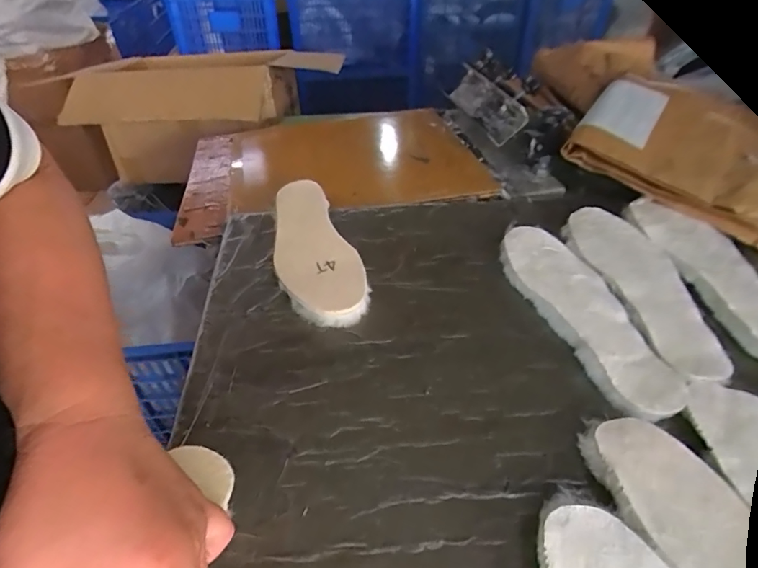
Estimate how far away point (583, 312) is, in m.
0.450
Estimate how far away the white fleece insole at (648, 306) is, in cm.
48.3
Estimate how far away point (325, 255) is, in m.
0.505
